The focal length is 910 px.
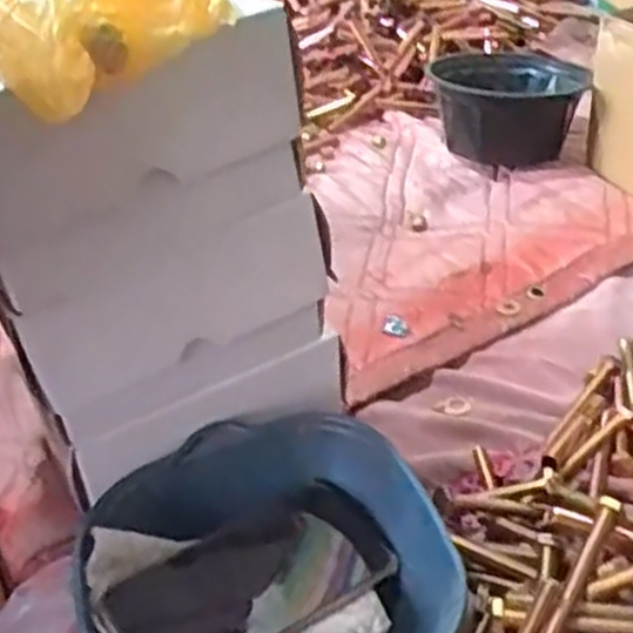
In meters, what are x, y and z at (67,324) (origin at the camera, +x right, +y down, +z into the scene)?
(-0.125, 0.004, 0.459)

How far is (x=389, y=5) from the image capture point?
1073 millimetres

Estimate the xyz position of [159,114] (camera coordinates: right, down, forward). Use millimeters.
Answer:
(-76, -97, 432)

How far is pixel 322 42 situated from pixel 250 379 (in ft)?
2.009

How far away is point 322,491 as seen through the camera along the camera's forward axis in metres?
0.554

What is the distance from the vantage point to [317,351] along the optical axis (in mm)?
578

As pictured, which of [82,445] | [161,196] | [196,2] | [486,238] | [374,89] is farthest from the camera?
[374,89]

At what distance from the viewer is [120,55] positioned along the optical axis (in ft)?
1.313

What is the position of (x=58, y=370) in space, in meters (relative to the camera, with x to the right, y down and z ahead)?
(-0.134, 0.028, 0.476)

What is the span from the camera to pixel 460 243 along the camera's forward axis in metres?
0.806

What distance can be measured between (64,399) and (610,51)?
1.934ft

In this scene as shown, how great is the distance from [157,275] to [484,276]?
1.214 ft

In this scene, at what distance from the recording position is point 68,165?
40.8 cm

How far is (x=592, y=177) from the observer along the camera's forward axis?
2.882 feet

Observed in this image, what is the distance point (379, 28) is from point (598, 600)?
76.9 centimetres

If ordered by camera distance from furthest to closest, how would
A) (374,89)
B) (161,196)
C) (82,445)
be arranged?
(374,89)
(82,445)
(161,196)

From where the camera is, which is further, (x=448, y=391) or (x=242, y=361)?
(x=448, y=391)

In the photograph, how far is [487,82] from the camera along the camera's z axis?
941 millimetres

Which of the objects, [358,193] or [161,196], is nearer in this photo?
[161,196]

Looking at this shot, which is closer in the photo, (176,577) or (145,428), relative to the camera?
(145,428)

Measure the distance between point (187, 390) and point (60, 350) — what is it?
0.086 meters

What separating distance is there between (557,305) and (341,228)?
0.660 feet

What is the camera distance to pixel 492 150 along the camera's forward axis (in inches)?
34.72
